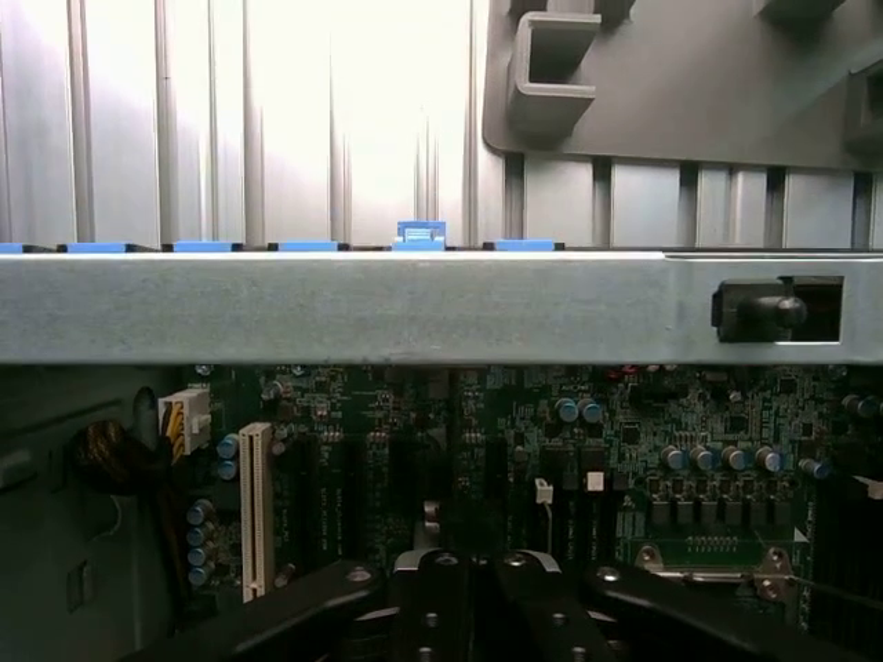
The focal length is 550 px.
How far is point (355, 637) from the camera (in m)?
0.09
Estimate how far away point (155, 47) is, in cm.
23.8
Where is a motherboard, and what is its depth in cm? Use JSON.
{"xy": [672, 469], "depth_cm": 23.2}
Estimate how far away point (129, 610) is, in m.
0.21
